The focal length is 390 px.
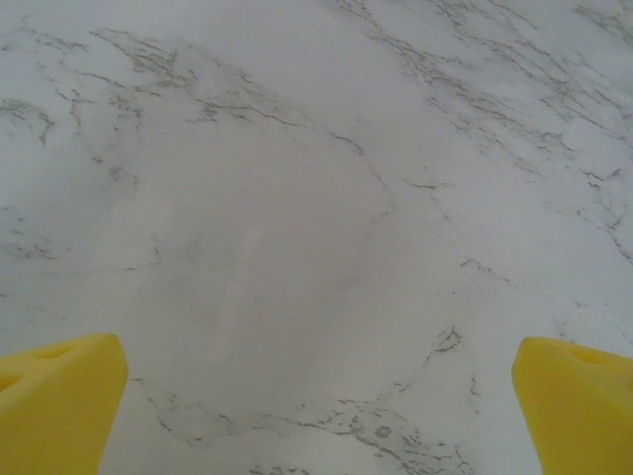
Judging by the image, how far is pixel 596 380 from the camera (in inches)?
2.75

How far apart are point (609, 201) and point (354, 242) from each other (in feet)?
0.503

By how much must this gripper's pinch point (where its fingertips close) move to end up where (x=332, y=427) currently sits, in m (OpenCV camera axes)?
(0.005, 0.037, 0.038)

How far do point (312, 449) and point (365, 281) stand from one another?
2.52 inches

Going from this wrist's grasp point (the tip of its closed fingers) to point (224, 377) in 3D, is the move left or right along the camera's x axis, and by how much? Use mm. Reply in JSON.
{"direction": "left", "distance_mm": 32}

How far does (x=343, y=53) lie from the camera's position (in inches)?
8.01

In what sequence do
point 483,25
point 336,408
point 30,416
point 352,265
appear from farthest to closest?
point 483,25 → point 352,265 → point 336,408 → point 30,416

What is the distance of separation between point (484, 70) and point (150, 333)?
0.224 m

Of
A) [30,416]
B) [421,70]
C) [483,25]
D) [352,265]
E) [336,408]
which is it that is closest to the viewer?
[30,416]

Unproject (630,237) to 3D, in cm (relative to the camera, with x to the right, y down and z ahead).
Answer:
(16.7, 0.1, 20.3)

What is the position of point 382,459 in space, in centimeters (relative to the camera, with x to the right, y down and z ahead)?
(2.3, 7.8, 13.3)

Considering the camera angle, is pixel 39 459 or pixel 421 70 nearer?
pixel 39 459

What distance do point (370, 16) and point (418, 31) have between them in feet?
0.099

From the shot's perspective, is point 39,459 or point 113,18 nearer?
point 39,459

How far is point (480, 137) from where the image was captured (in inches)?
8.03

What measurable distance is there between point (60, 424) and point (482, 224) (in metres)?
0.173

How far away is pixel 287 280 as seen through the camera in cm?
15.0

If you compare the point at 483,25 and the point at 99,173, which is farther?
the point at 483,25

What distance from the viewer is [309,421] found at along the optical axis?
133 mm

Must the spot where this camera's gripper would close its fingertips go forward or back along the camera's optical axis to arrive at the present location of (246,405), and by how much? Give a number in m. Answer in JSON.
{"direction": "forward", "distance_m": 0.035}

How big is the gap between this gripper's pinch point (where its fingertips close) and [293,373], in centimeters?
4.7

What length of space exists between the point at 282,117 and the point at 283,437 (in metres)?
0.132

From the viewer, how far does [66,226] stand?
138 millimetres

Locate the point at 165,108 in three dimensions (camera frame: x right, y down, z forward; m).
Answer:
(-0.064, -0.055, 0.166)

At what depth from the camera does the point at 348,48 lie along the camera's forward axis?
206 mm

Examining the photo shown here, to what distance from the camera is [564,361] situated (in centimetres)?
7.7

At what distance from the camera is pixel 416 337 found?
15.3 cm
